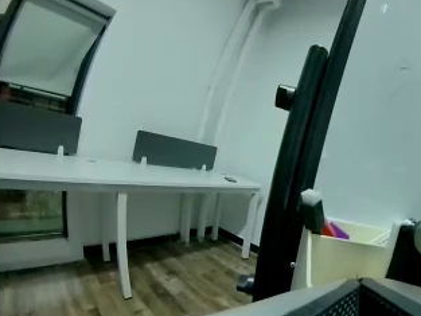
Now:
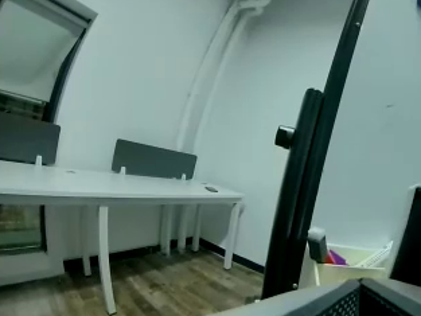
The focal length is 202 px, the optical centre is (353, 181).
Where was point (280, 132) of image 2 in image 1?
[280, 91]
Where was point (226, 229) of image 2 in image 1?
[245, 219]
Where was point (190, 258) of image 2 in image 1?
[208, 247]
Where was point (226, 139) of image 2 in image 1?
[246, 131]
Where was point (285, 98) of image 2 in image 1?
hidden
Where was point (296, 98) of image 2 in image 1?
hidden
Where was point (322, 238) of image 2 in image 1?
[317, 202]
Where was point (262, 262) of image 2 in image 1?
hidden
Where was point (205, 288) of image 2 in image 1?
[221, 276]
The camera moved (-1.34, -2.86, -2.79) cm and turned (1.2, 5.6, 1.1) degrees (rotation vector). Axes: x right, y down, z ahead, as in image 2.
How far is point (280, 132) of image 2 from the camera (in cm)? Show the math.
Same point in image 1: (280, 91)
Lens distortion: too large to triangulate
Depth by eye ~ 20.5 cm
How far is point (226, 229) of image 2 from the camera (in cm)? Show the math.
Same point in image 1: (245, 219)
Lens distortion: too large to triangulate
Depth by eye ~ 188.1 cm
